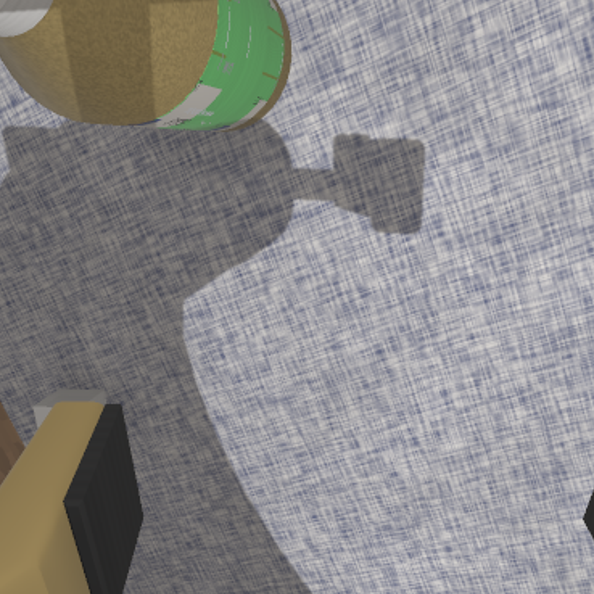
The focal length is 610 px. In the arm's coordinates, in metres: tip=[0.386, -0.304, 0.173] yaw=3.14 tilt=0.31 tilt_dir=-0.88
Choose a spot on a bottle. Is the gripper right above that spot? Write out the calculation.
Bottle: at (103, 12)
Going straight down, the gripper lands at: (411, 247)
Gap right in the picture ≈ -0.070 m
Gap up in the picture ≈ 0.073 m
Picture right, in the arm's axes = (cos(yaw), sin(yaw)) = (cos(3.14), sin(3.14)) = (-1.000, 0.002)
Picture up, in the arm's axes = (-sin(yaw), cos(yaw)) = (-0.002, -1.000)
Move = gap right * picture right + gap up * picture up = -0.070 * (-1.000, 0.002) + 0.073 * (-0.002, -1.000) = (0.070, -0.073) m
Goal = tip + move = (0.386, -0.304) + (0.070, -0.073) = (0.456, -0.377) m
Distance to move = sqrt(0.070^2 + (-0.073)^2) = 0.101 m
Lined up (within 0.02 m)? 0.101 >= 0.02, so no
